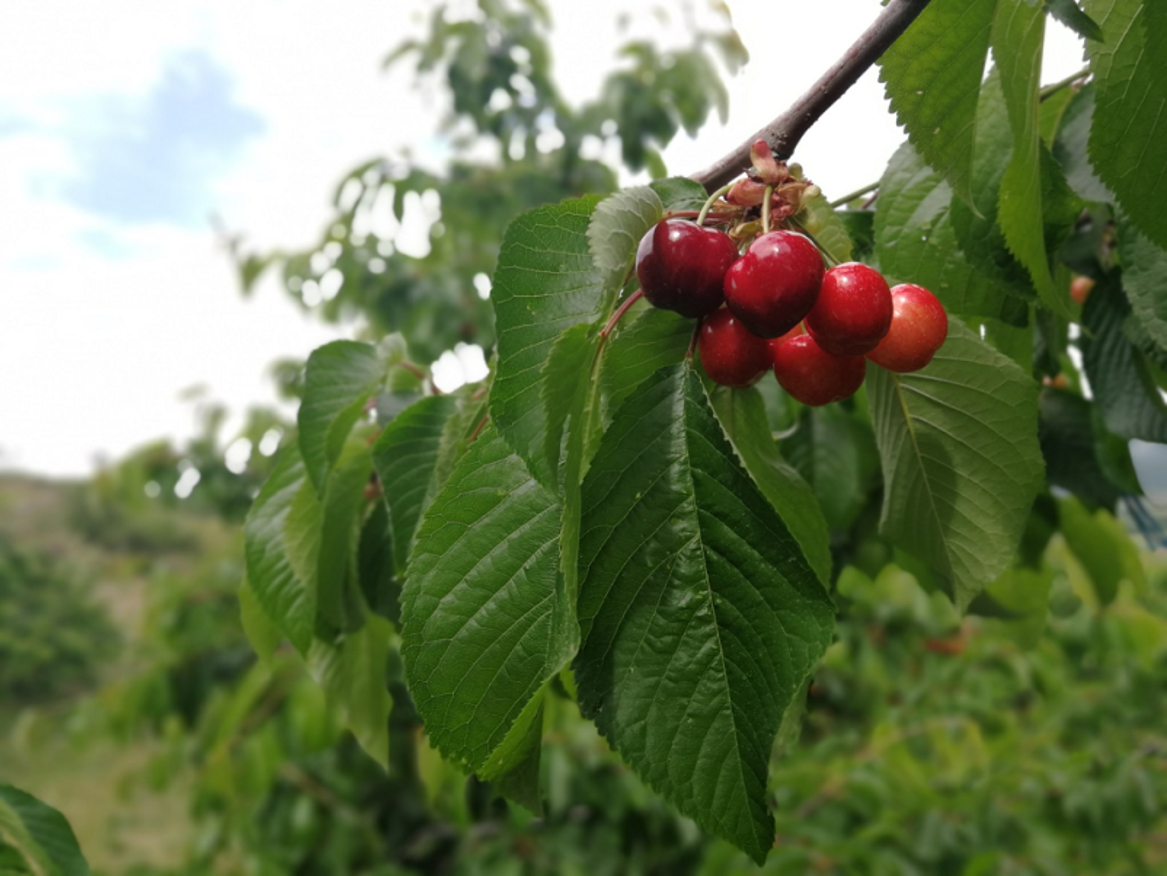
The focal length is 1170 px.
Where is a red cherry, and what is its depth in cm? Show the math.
Pixel: (774, 283)
Endpoints: (747, 328), (803, 237)
Apparent size = √((803 − 747)² + (328 − 237)²) = 107 px
Actual size ≈ 2.2 cm
Distance from the camera = focal length × actual size ÷ apparent size = 1170 × 2.2 ÷ 107 = 24.1 cm
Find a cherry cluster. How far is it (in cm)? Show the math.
Pixel: (787, 309)
Endpoints: (636, 265), (933, 352)
Apparent size = √((933 − 636)² + (352 − 265)²) = 309 px
Actual size ≈ 6.7 cm
Distance from the camera = focal length × actual size ÷ apparent size = 1170 × 6.7 ÷ 309 = 25.4 cm
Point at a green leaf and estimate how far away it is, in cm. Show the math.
Pixel: (693, 608)
Endpoints: (658, 373), (758, 862)
Apparent size = √((758 − 658)² + (862 − 373)²) = 499 px
Actual size ≈ 10.4 cm
Distance from the camera = focal length × actual size ÷ apparent size = 1170 × 10.4 ÷ 499 = 24.4 cm
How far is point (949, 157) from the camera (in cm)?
27.0
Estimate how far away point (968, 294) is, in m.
0.343
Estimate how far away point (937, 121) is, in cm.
26.8
